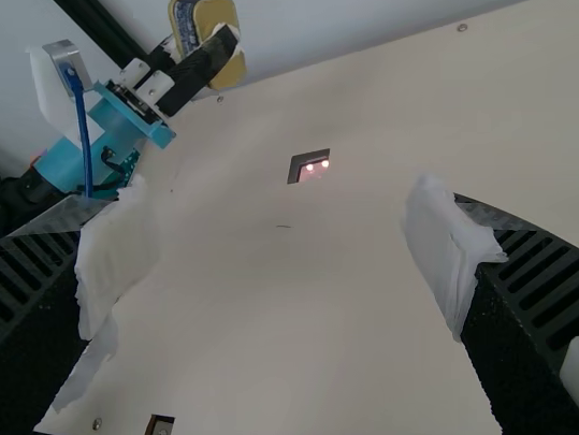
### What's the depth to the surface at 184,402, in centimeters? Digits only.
50

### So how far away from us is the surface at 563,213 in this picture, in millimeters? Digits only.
400

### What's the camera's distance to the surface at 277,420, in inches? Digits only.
17

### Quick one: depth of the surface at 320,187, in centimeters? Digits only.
56

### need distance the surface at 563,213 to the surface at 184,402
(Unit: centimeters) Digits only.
46

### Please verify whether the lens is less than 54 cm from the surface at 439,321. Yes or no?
Yes.

